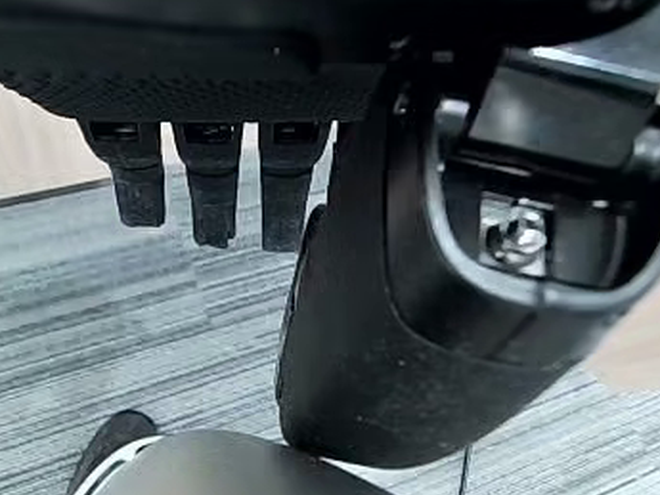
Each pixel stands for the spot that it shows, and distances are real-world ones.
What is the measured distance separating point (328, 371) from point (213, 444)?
3.4 cm

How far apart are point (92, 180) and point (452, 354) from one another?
1.976 feet

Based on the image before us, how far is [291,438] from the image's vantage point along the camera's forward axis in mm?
108

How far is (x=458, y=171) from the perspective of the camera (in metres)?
0.064

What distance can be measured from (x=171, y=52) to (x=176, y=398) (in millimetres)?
561

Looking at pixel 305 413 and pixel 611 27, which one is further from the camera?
pixel 305 413

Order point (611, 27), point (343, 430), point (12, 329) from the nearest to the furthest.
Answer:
point (611, 27) < point (343, 430) < point (12, 329)

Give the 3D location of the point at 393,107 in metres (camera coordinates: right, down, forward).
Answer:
(0.007, -0.016, 0.066)

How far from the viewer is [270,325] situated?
63.5 centimetres

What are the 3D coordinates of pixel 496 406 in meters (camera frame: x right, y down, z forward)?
(0.021, 0.020, 0.078)

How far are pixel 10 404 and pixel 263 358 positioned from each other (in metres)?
0.252

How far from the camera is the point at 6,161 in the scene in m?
0.487

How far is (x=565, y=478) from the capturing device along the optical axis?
2.316 ft

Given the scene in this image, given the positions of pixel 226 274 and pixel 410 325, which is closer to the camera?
pixel 410 325

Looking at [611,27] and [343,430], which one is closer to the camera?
[611,27]

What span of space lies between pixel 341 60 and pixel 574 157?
28mm

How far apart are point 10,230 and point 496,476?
1.933ft

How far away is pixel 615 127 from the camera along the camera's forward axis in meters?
0.064

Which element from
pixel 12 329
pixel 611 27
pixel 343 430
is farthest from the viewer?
pixel 12 329

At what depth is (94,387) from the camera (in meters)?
0.559

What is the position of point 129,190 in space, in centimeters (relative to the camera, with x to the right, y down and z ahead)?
(-5.3, -1.5, 14.8)

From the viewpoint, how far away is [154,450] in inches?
4.53

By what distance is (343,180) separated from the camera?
7.5cm
